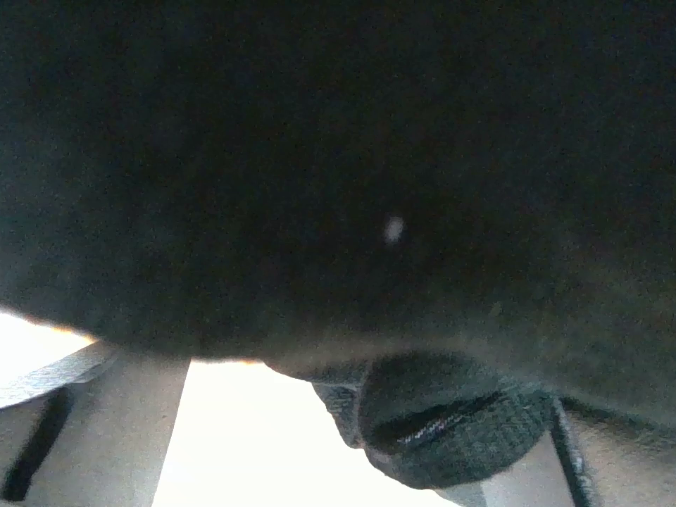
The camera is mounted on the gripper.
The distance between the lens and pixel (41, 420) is 67mm.
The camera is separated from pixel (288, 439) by 278mm.
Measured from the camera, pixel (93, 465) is 83mm away.
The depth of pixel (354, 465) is 274mm.
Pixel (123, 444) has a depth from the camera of 96mm.
